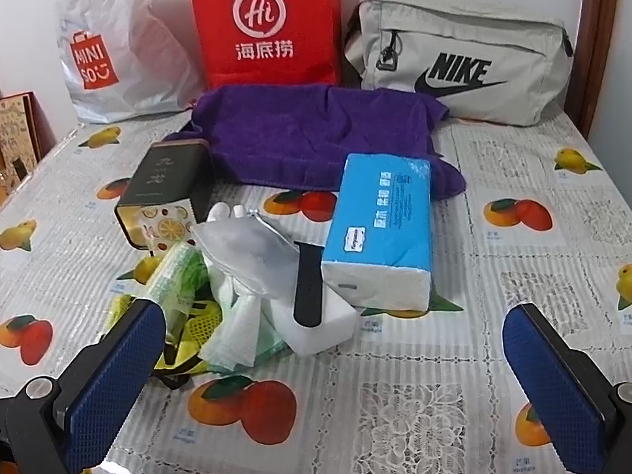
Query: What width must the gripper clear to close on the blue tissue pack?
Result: 0.08 metres
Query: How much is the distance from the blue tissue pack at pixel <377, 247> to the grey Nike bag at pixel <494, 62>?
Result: 0.39 metres
